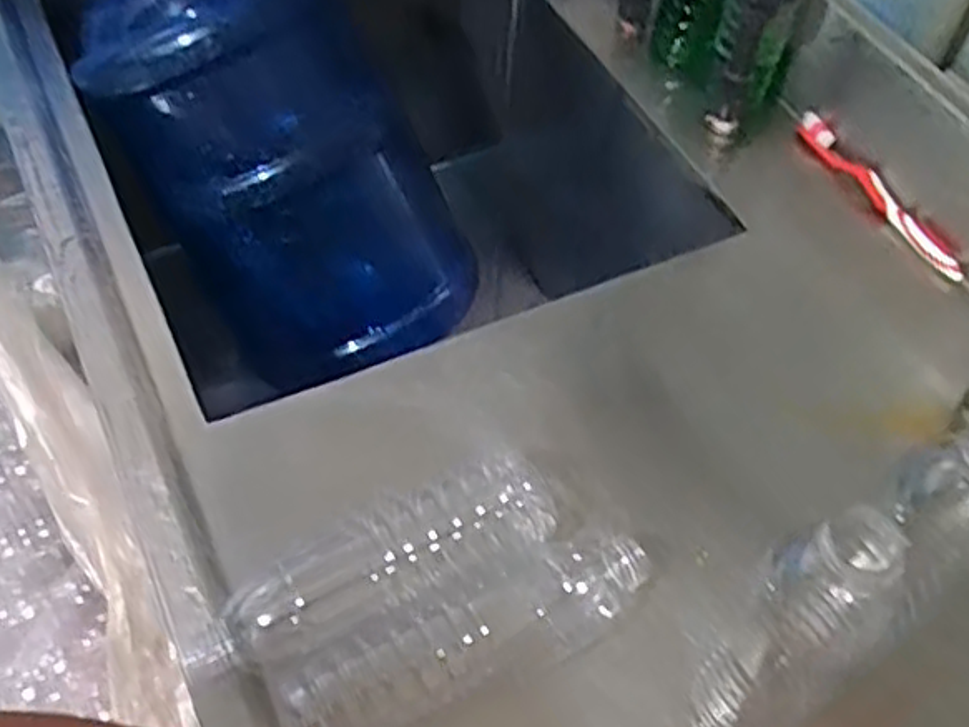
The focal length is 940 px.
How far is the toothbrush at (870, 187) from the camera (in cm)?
74.0
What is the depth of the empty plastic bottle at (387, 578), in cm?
53.6
